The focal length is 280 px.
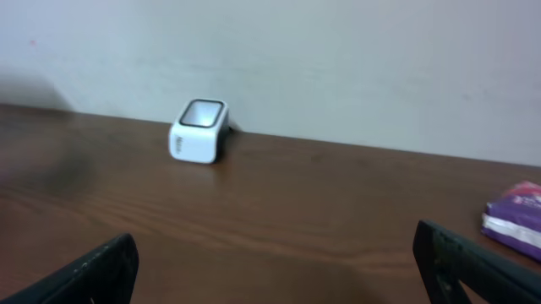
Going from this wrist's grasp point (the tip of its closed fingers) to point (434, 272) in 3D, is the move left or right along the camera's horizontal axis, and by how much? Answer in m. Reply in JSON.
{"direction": "right", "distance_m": 0.052}

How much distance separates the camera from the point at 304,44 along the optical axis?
52.0 cm

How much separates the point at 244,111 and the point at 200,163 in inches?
6.42

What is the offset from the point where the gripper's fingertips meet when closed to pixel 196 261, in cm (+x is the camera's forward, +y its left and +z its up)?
(21.9, 8.2, -9.2)

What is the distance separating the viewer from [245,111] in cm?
60.4

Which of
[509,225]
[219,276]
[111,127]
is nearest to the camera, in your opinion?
[219,276]

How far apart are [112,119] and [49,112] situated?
17.6 centimetres

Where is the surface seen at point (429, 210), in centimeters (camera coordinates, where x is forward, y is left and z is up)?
(41.8, -24.9, -9.2)

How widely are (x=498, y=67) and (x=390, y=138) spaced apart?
0.714ft

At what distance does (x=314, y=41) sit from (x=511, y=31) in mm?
329

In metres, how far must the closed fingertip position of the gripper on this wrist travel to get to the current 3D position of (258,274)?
0.232

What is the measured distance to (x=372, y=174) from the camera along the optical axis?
0.504m

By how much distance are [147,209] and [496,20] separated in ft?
2.084

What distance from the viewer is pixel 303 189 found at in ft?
1.483

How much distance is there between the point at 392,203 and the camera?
431 millimetres

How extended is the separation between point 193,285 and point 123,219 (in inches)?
5.94

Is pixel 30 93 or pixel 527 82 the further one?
pixel 30 93

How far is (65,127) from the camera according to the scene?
0.617 meters

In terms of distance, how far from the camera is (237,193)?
43.4 cm

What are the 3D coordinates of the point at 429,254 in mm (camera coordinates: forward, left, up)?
(86, -51, -33)

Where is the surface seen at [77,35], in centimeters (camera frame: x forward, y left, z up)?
(59.5, 41.8, 25.3)

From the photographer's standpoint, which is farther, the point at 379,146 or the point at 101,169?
the point at 379,146

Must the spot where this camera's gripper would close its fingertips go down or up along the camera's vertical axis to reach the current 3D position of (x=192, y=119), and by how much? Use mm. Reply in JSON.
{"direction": "up", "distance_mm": 92}

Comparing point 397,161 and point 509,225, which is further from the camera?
point 397,161

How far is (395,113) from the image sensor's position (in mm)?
554

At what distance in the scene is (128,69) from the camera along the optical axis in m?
0.607

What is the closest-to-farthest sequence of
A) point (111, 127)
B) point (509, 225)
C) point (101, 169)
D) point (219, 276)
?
1. point (219, 276)
2. point (509, 225)
3. point (101, 169)
4. point (111, 127)
